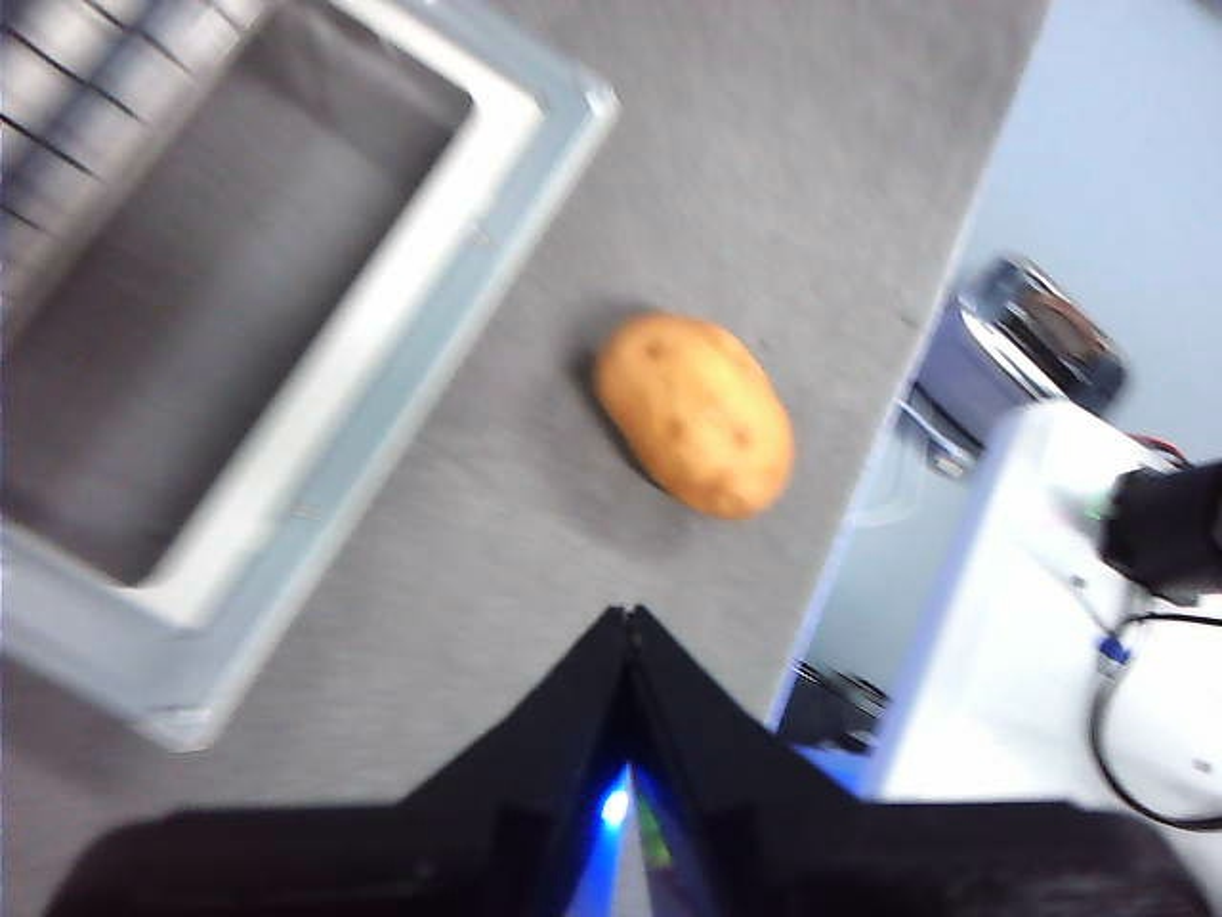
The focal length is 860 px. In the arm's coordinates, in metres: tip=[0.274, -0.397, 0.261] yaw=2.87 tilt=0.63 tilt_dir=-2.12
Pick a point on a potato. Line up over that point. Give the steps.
Potato: at (694, 411)
Where the gripper would land: (517, 673)
Error right in the image ≈ 0.065 m
Error up in the image ≈ 0.100 m
Image right, in the arm's axes = (cos(yaw), sin(yaw)) = (cos(2.87), sin(2.87)) = (-0.963, 0.268)
Image up, in the arm's axes = (-sin(yaw), cos(yaw)) = (-0.268, -0.963)
Move = error right * image right + error up * image up = 0.065 * (-0.963, 0.268) + 0.100 * (-0.268, -0.963) = (-0.089, -0.079) m
Target = tip + move = (0.274, -0.397) + (-0.089, -0.079) = (0.185, -0.476) m
Distance to move = sqrt((-0.089)^2 + (-0.079)^2) = 0.119 m
Lined up to begin with (within 0.02 m)? 0.119 >= 0.02, so no
